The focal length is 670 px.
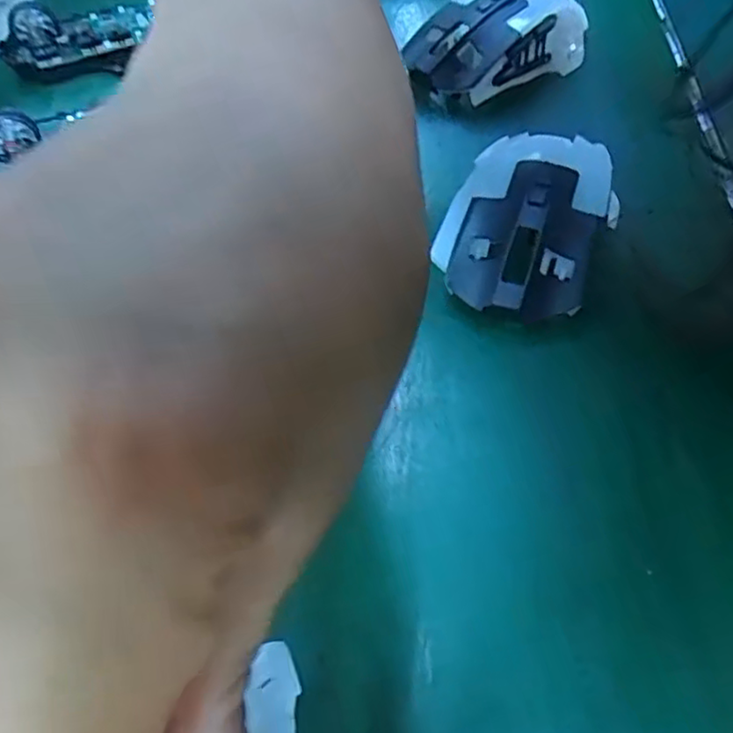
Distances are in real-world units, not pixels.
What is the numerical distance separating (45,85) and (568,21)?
29.8cm

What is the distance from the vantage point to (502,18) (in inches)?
13.38

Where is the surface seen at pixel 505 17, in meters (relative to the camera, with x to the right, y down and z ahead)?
(0.071, -0.177, 0.339)

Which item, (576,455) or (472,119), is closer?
(576,455)

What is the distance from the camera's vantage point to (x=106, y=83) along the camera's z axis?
0.394m

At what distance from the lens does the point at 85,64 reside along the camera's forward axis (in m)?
0.391

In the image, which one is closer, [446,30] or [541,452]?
[541,452]

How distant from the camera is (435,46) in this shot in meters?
0.350

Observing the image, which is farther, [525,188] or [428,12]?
[428,12]

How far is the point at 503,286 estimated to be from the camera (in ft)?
0.845

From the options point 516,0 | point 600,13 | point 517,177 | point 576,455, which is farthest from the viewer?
point 600,13

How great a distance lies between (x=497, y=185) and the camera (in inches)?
10.84

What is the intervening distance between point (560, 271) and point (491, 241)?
0.097ft

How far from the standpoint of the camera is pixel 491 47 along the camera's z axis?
337 millimetres

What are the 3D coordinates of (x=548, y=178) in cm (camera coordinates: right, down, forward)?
(7.3, -7.5, 26.7)

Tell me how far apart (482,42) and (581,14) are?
7.2cm

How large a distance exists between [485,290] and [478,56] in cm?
15.0

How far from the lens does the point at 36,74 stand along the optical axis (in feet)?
1.284

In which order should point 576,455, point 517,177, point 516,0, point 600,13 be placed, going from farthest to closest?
point 600,13 → point 516,0 → point 517,177 → point 576,455

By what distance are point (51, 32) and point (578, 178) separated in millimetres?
317

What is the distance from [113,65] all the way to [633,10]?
306mm

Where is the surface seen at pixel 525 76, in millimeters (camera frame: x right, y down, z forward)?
(86, -157, 362)

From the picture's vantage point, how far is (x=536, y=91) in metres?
0.363
